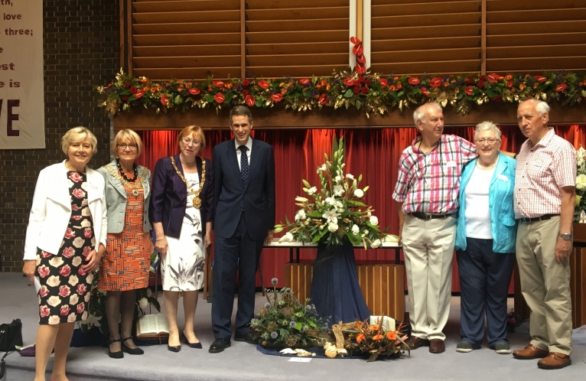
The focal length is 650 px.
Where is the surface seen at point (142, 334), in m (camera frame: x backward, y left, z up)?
(-4.48, 1.03, -0.99)

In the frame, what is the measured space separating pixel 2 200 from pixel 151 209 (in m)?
4.99

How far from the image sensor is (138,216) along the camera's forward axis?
420 centimetres

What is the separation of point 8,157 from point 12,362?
4838 mm

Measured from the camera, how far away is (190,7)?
634 cm

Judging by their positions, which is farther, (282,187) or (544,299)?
(282,187)

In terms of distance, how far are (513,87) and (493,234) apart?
200cm

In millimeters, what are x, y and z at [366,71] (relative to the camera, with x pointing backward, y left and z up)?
(-5952, -668, 1087)

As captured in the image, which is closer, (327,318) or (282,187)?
(327,318)

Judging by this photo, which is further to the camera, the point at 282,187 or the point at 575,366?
the point at 282,187

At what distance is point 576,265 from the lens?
461 cm

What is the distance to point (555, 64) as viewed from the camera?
18.9ft

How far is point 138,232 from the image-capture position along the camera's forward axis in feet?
13.8

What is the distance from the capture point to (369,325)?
430cm

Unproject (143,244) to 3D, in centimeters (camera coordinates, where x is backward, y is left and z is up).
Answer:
(-424, 97, -35)

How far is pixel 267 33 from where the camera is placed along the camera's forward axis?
6249 mm

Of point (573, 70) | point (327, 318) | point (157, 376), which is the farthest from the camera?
point (573, 70)

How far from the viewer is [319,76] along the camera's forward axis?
20.2 ft

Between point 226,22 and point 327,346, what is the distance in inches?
136

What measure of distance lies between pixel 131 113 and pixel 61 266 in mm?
2975

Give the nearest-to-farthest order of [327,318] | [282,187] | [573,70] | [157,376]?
[157,376], [327,318], [573,70], [282,187]

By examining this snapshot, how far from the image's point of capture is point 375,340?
4108 millimetres

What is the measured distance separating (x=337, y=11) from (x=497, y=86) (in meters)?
1.64
